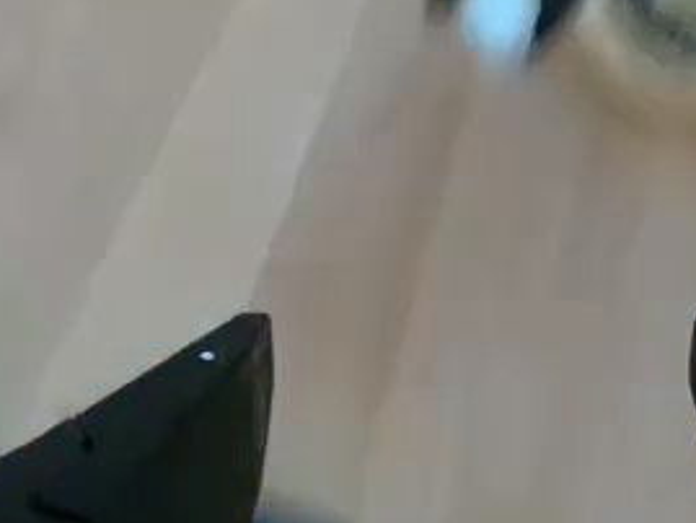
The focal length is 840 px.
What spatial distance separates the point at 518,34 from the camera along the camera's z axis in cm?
17.2

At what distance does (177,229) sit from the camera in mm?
266

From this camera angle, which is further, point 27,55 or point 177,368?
point 27,55

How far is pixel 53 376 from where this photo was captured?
0.241m

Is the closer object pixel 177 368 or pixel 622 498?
pixel 177 368

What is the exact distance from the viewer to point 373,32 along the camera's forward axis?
313 mm

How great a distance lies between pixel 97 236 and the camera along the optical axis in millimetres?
262

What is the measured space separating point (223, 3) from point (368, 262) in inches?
4.68

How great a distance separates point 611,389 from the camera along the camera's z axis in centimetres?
25.6

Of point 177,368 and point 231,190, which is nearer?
point 177,368

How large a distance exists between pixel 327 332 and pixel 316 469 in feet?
0.133

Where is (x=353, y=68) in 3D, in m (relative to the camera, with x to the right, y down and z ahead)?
(0.002, -0.071, 0.303)

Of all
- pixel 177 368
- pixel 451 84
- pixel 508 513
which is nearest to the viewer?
pixel 177 368

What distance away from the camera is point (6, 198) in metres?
0.265

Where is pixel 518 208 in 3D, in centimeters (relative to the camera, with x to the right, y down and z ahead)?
(5.9, -1.8, 28.3)

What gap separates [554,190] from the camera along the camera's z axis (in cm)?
28.8

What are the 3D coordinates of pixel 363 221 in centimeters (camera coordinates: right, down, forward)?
(0.5, -1.4, 27.5)

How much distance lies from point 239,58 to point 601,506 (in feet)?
0.626

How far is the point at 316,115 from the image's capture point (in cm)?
29.2

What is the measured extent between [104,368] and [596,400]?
0.144 meters

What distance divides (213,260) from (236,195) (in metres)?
0.024

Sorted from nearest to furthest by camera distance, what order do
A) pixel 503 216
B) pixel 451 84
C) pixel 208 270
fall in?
pixel 208 270
pixel 503 216
pixel 451 84

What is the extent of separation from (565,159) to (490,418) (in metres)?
0.101
